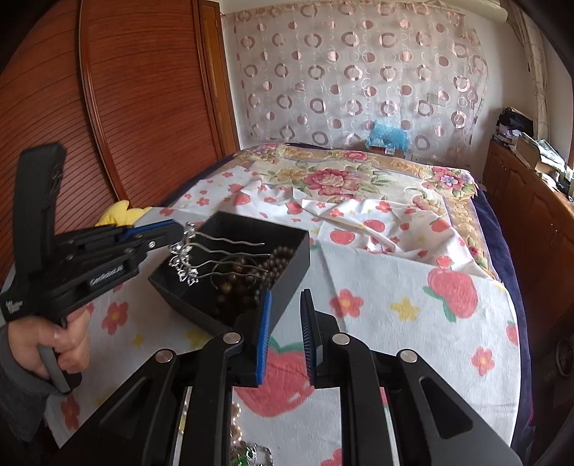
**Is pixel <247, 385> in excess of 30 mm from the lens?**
yes

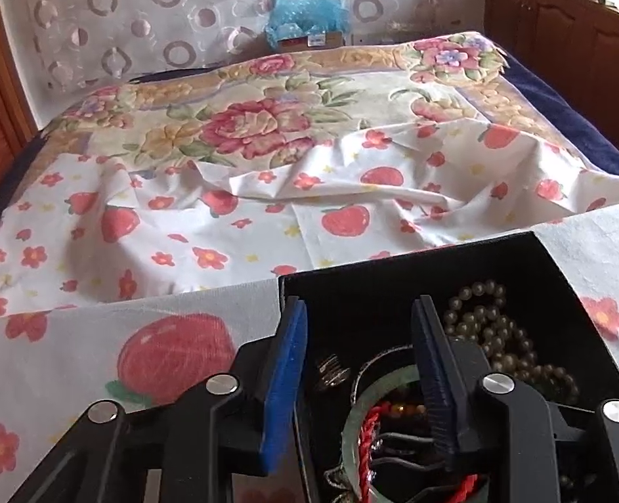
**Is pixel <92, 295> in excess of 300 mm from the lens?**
yes

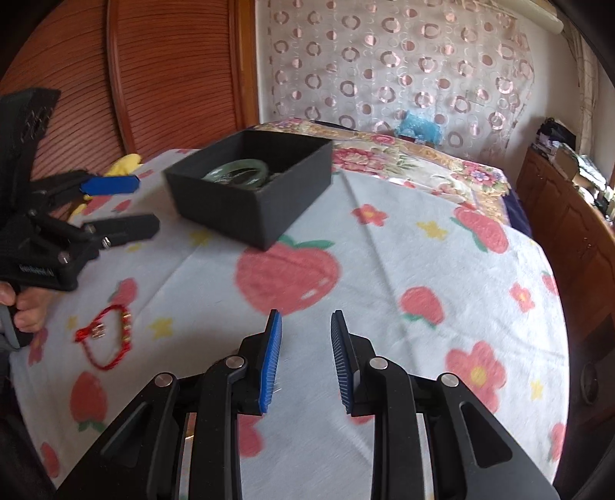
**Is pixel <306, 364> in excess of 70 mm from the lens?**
yes

